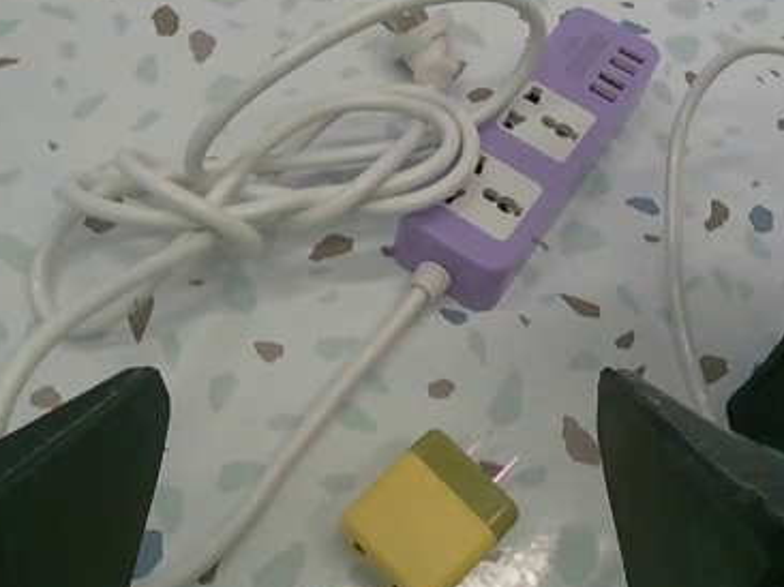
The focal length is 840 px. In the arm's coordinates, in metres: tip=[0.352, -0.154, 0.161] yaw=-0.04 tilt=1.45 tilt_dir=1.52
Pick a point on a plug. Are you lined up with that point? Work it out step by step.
Plug: at (427, 521)
Where the gripper would land if lowered vertically: (339, 585)
Gap right in the image: about 0.025 m
Gap up in the image: about 0.014 m
Image right, in the arm's axes = (cos(yaw), sin(yaw)) = (cos(-0.04), sin(-0.04)) = (0.999, -0.040)
Image up, in the arm's axes = (-sin(yaw), cos(yaw)) = (0.040, 0.999)
Move = gap right * image right + gap up * image up = 0.025 * (0.999, -0.040) + 0.014 * (0.040, 0.999) = (0.026, 0.013) m
Target = tip + move = (0.352, -0.154) + (0.026, 0.013) = (0.378, -0.141) m
Distance to move = sqrt(0.026^2 + 0.013^2) = 0.029 m
Lined up (within 0.02 m)? 0.029 >= 0.02, so no
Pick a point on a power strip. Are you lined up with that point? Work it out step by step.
Power strip: at (547, 140)
Where the gripper would land if lowered vertically: (339, 585)
Gap right in the image: about 0.076 m
Gap up in the image: about 0.171 m
Image right, in the arm's axes = (cos(yaw), sin(yaw)) = (cos(-0.04), sin(-0.04)) = (0.999, -0.040)
Image up, in the arm's axes = (-sin(yaw), cos(yaw)) = (0.040, 0.999)
Move = gap right * image right + gap up * image up = 0.076 * (0.999, -0.040) + 0.171 * (0.040, 0.999) = (0.083, 0.168) m
Target = tip + move = (0.352, -0.154) + (0.083, 0.168) = (0.435, 0.014) m
Distance to move = sqrt(0.083^2 + 0.168^2) = 0.187 m
Lined up (within 0.02 m)? 0.187 >= 0.02, so no
